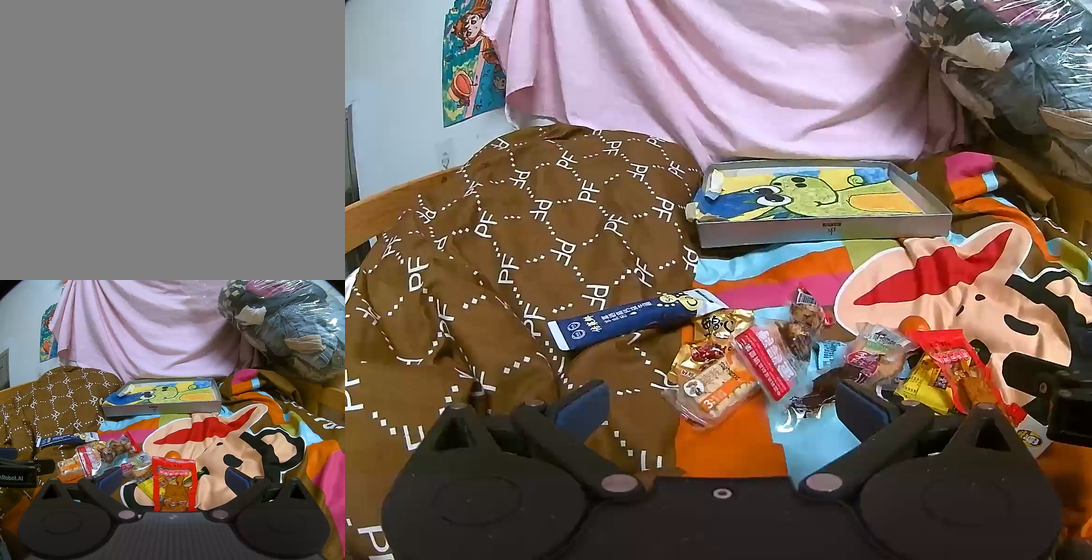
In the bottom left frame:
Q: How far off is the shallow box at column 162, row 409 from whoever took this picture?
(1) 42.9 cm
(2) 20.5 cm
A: (1) 42.9 cm
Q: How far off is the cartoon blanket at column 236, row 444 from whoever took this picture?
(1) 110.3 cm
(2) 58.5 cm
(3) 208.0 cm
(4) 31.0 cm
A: (4) 31.0 cm
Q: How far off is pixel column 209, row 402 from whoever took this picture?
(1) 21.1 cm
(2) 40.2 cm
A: (2) 40.2 cm
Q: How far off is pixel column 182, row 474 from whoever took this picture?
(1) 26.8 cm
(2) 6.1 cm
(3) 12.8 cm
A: (1) 26.8 cm
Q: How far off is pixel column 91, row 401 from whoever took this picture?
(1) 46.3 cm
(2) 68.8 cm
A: (1) 46.3 cm
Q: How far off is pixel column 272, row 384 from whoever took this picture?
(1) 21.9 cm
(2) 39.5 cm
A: (2) 39.5 cm
